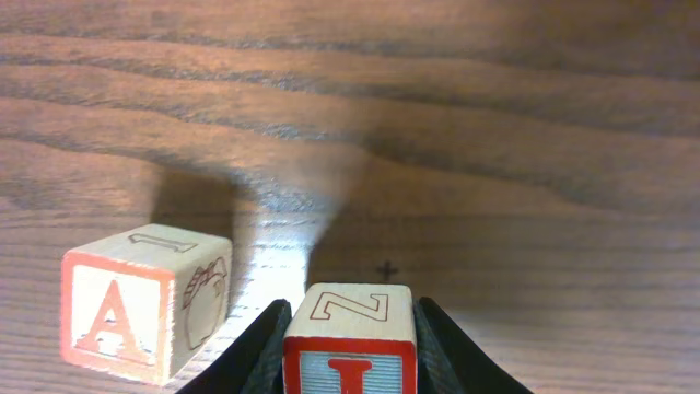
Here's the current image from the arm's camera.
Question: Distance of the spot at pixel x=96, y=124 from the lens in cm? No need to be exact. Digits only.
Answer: 11

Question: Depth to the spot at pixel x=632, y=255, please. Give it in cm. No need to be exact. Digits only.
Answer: 9

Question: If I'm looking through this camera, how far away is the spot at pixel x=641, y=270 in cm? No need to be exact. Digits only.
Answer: 9

